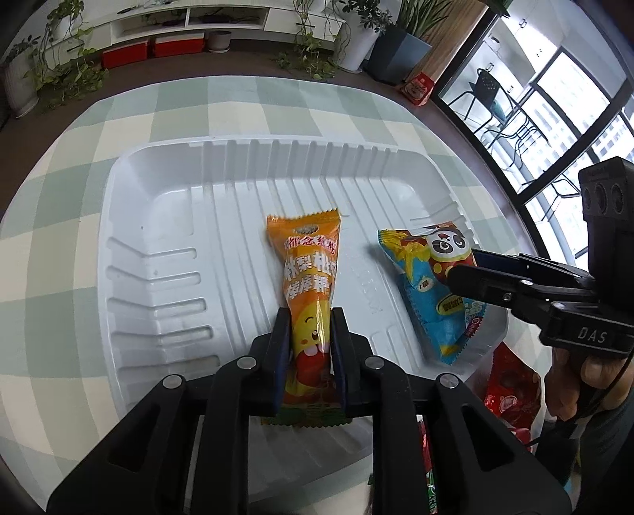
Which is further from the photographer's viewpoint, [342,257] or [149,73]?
[149,73]

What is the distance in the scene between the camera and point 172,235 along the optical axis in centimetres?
13.4

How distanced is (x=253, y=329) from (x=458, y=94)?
2.871 m

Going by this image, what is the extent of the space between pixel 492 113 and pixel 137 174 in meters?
2.751

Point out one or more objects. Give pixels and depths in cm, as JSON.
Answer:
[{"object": "white plastic tray", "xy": [190, 221], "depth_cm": 14.2}, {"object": "red box", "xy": [417, 89], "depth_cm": 150.9}, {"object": "orange tube-shaped snack packet", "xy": [311, 261], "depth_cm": 11.6}]

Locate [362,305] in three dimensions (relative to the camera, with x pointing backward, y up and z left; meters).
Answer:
(-0.157, -0.034, -0.035)

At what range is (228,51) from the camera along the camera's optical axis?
1.165m

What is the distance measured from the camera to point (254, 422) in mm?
106

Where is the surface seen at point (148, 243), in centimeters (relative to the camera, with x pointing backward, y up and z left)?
(-12.5, 0.6, 9.8)

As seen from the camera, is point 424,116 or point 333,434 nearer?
point 333,434

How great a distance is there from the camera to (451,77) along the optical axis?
1607mm

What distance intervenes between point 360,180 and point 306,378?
6.76 inches

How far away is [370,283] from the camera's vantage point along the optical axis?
0.166 m

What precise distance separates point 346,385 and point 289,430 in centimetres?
7.1

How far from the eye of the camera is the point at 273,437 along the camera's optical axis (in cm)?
10.5

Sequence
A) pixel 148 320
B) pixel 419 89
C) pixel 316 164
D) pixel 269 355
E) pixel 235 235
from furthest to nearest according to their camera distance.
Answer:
pixel 419 89 > pixel 316 164 > pixel 235 235 > pixel 148 320 > pixel 269 355

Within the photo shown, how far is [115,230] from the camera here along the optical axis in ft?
0.322

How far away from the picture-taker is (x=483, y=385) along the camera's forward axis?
0.523 ft
